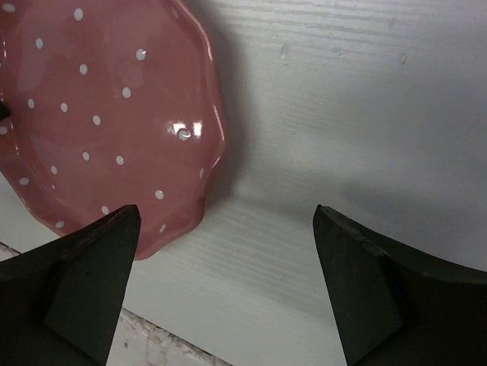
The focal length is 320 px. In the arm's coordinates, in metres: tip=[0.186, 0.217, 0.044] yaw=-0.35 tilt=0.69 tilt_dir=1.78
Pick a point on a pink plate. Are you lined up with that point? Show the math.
Pink plate: at (97, 57)
Spot straight below the gripper: (255, 184)
Offset right in the picture ≈ -0.099 m
Offset up in the picture ≈ 0.072 m
Picture right, in the arm's axes = (cos(yaw), sin(yaw)) = (cos(-0.35), sin(-0.35)) = (0.939, -0.343)
Picture up, in the arm's axes = (-sin(yaw), cos(yaw)) = (0.343, 0.939)
Move = offset right × picture right + offset up × picture up = -0.099 × (0.939, -0.343) + 0.072 × (0.343, 0.939) = (-0.068, 0.102) m
Goal = tip + move = (0.186, 0.217) + (-0.068, 0.102) = (0.118, 0.319) m
Length of the move = √((-0.068)² + 0.102²) = 0.123 m
Lined up (within 0.02 m)? 0.123 ≥ 0.02, so no
